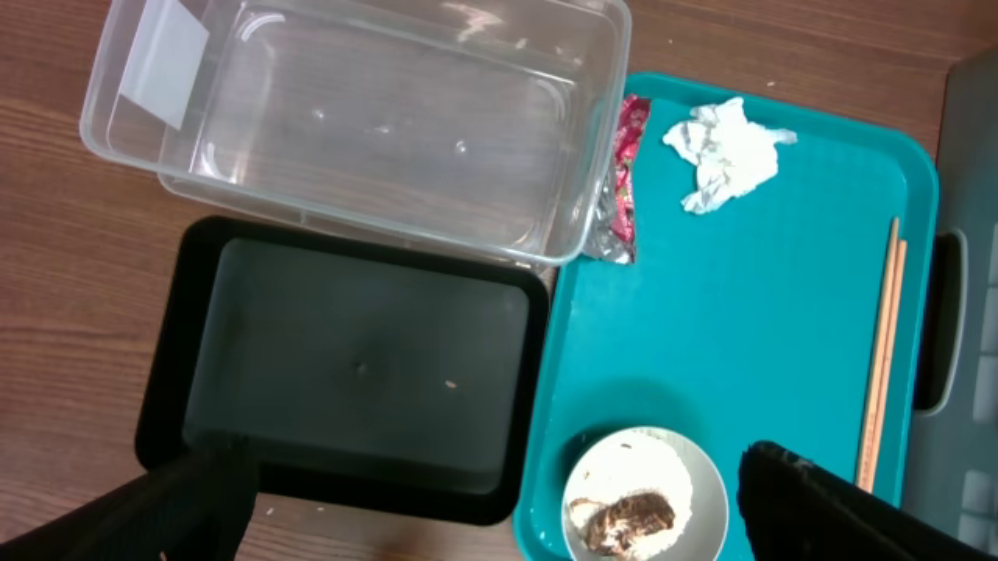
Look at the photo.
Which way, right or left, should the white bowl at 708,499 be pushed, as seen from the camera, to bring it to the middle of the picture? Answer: left
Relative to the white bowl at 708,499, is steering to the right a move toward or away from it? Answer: toward
